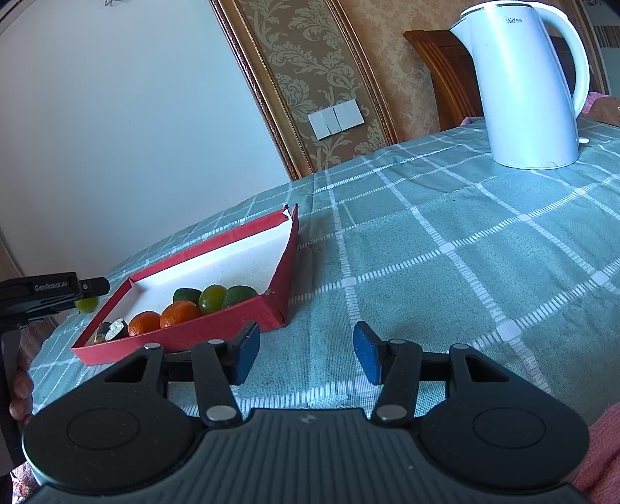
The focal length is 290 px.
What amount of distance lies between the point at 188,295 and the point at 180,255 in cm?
14.7

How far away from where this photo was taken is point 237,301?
0.766 feet

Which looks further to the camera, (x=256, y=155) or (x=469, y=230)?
(x=256, y=155)

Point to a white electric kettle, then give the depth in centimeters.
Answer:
(527, 85), 23.2 centimeters

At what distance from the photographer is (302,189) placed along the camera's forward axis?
1.944ft

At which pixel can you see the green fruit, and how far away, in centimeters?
(86, 305), 20.3 centimeters

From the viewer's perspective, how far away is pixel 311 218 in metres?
0.418

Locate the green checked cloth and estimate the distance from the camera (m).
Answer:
(445, 240), 0.241 m

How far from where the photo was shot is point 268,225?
1.274 feet

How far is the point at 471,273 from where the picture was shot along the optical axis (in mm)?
191

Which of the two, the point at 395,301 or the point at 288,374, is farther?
the point at 395,301

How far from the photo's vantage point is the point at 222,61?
75.1 centimetres

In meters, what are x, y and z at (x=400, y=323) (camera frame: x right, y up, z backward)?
(0.062, -0.043, -0.182)

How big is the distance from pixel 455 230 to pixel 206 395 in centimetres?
25.6

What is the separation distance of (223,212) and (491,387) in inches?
27.89

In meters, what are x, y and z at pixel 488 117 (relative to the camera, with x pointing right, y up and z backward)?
(0.257, 0.199, -0.315)

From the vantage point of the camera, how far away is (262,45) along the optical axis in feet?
2.372

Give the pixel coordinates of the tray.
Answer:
[185,341]

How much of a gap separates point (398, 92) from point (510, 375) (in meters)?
1.117

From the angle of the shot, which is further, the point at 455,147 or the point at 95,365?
the point at 455,147

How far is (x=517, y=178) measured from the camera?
278mm
